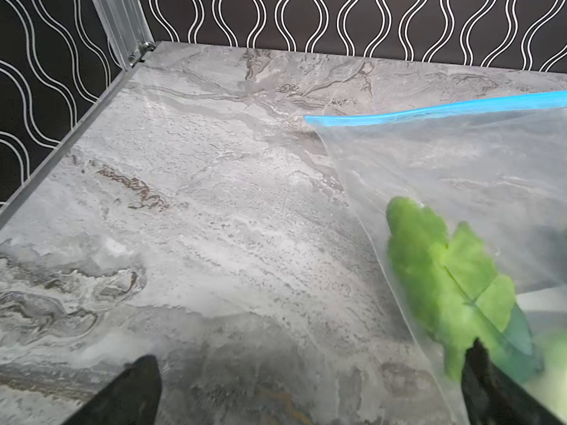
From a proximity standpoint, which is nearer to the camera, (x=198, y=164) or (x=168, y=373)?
(x=168, y=373)

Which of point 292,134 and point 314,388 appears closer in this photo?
point 314,388

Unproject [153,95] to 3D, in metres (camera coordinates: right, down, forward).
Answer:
(-0.129, -0.111, 0.323)

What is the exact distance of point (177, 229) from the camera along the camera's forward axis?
22.2 cm

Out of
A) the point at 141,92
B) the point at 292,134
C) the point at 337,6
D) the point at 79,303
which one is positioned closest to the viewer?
the point at 79,303

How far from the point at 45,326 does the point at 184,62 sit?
0.286 metres

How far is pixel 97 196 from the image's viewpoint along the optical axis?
9.53 inches

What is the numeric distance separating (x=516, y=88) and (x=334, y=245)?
12.03 inches

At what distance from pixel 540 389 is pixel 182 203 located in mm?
225

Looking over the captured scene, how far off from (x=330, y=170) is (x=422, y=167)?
80mm

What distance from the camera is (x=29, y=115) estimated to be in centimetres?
31.8

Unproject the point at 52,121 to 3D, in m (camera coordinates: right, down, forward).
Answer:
(-0.239, -0.090, 0.345)

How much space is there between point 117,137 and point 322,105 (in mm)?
190

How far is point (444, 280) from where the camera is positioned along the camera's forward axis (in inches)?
4.96

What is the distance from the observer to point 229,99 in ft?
1.047

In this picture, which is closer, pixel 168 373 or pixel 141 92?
pixel 168 373

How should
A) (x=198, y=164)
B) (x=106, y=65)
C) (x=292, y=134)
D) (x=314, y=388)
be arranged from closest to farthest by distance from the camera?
(x=314, y=388)
(x=198, y=164)
(x=292, y=134)
(x=106, y=65)

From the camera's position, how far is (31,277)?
0.203m

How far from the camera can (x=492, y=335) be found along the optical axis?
120 mm

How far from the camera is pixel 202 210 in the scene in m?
0.231

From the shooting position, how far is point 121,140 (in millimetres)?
281

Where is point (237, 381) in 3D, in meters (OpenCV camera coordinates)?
(-0.022, 0.079, 0.163)

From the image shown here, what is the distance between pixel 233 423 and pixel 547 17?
0.520 metres
